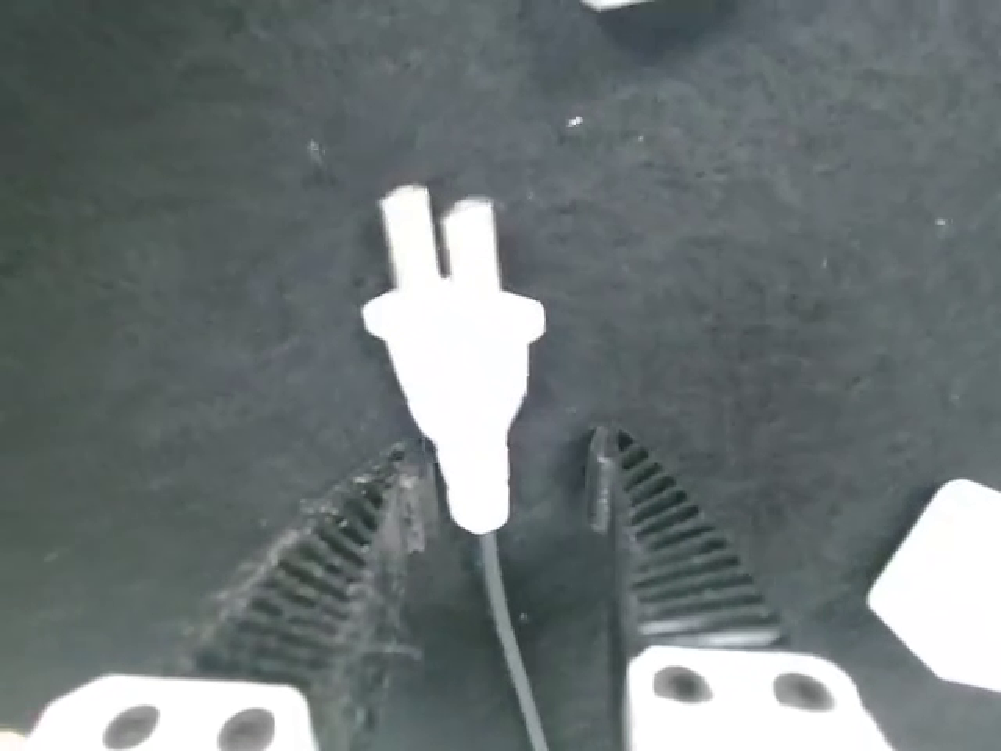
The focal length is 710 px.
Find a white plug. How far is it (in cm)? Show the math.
Location: (459, 354)
Edges: (398, 381), (544, 314)
Size in pixels = √((544 − 398)² + (381 − 314)²) = 161 px
Real size ≈ 2.5 cm
Depth = focal length × real size / size in pixels = 710 × 2.5 / 161 = 11.0 cm
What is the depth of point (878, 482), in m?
0.129
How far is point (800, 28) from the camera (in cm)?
10.1
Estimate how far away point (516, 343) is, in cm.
10.5
